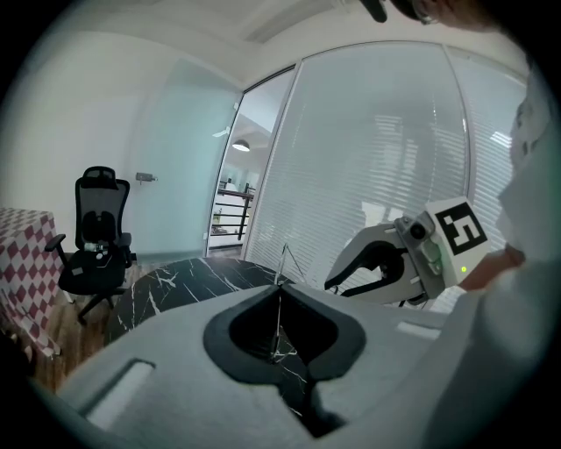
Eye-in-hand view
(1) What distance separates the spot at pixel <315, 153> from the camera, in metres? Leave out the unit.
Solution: 0.686
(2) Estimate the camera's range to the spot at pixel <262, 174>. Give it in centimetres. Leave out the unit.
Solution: 92.7
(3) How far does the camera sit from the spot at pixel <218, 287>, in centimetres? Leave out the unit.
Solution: 50.5
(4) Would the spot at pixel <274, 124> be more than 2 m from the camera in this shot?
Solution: no
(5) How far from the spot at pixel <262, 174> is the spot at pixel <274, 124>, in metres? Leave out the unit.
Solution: 0.414
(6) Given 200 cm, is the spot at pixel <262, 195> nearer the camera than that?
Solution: yes
